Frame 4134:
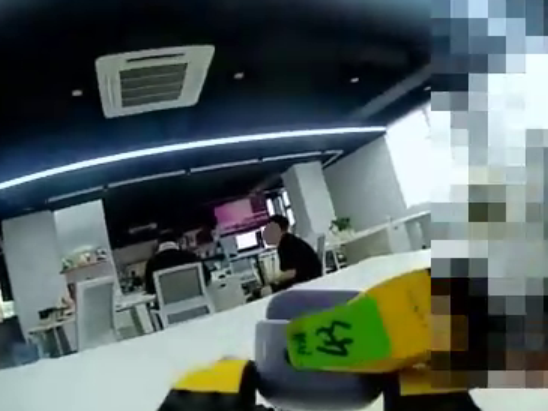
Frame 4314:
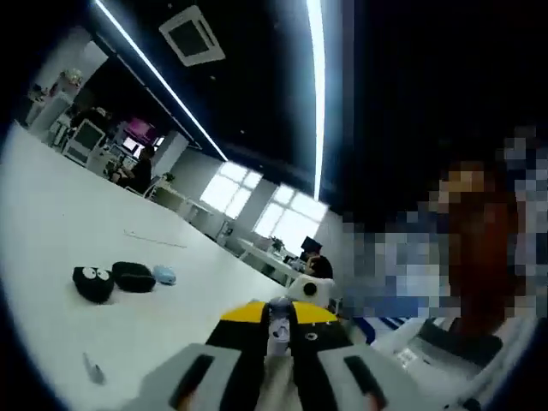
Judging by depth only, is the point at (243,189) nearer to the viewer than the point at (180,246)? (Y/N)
N
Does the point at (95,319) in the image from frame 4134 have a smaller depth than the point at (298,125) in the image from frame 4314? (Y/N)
Y
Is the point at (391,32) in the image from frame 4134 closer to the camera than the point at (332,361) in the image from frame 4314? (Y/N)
N
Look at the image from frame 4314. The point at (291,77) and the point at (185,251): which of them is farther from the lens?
the point at (291,77)
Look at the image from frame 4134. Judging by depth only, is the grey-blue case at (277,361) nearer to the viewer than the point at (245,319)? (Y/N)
Y
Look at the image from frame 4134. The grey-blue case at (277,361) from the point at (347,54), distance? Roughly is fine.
3.4 m
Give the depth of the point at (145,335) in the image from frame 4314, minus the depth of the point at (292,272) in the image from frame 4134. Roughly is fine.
-2.5 m
